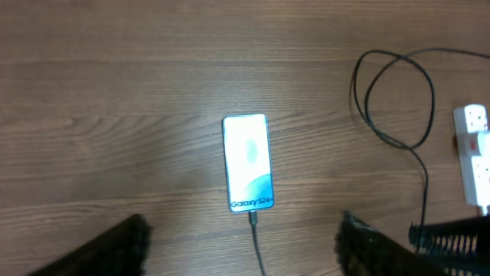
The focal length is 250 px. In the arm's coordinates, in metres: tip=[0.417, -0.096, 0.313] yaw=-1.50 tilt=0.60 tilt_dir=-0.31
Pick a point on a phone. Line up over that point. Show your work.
Phone: pixel (246, 133)
Spot straight below the gripper: (195, 177)
Error right in the image ≈ 0.079 m
Error up in the image ≈ 0.075 m
Image right, in the arm's axes = (cos(yaw), sin(yaw)) = (cos(-1.50), sin(-1.50)) = (0.071, -0.997)
Image up, in the arm's axes = (-sin(yaw), cos(yaw)) = (0.997, 0.071)
Move = error right × image right + error up × image up = 0.079 × (0.071, -0.997) + 0.075 × (0.997, 0.071) = (0.080, -0.073) m
New position = tip + move = (0.417, -0.096) + (0.080, -0.073) = (0.497, -0.169) m
Distance to move = √(0.080² + (-0.073)²) = 0.108 m
Lined up already (within 0.02 m)? 0.108 ≥ 0.02, so no
